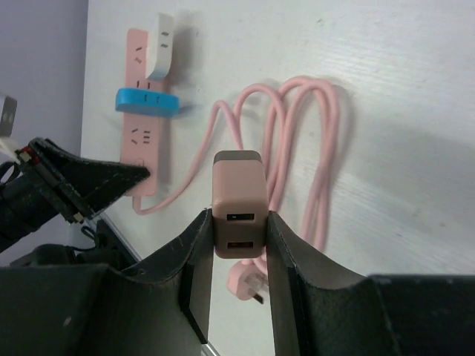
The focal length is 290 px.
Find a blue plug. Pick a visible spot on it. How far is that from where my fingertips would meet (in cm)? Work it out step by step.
Where the fingertips would meet: pixel (240, 217), depth: about 14.9 cm
Blue plug: pixel (132, 100), depth: about 30.6 cm
Ahead = object depth - fingertip depth = 30.6 - 14.9 = 15.7 cm
Right of the fingertips: about -11.6 cm
Down from the fingertips: about -10.5 cm
Distance = sqrt(ahead^2 + right^2 + down^2) = sqrt(15.7^2 + (-11.6)^2 + (-10.5)^2) = 22.2 cm
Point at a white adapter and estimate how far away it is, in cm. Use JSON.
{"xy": [160, 35], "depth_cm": 31.9}
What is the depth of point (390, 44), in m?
0.193
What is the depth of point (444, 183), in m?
0.179
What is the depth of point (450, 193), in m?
0.177
